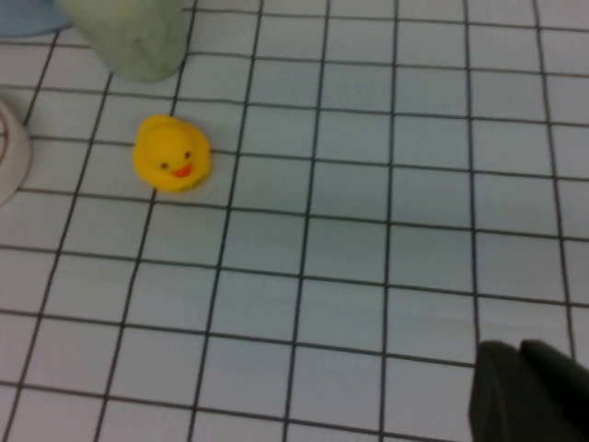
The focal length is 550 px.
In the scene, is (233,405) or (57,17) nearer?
(233,405)

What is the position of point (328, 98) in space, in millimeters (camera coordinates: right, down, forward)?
(27, -85, 367)

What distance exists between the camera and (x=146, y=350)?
0.304 metres

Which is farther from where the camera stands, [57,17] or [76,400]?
[57,17]

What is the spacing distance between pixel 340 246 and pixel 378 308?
0.042 metres

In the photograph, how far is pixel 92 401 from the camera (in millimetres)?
294

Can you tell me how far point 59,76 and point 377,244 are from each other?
0.792 feet

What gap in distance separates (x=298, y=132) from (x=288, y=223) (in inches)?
2.55

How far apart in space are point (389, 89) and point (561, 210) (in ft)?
0.426

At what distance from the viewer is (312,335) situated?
30.4 centimetres

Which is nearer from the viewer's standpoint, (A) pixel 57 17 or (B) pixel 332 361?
(B) pixel 332 361

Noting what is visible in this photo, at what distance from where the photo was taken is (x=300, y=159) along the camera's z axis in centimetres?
34.9

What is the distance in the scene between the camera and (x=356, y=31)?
39.0 cm

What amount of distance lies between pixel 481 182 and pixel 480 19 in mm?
130

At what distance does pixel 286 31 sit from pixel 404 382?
248 millimetres

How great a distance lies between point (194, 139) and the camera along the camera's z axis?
0.329 meters

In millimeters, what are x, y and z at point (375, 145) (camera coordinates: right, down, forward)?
(56, -52, 352)

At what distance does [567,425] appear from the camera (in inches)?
3.19

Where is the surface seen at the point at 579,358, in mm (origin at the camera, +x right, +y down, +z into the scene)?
(154, 69, 295)

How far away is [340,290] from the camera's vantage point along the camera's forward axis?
0.314 meters

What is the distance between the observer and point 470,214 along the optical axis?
0.330 meters
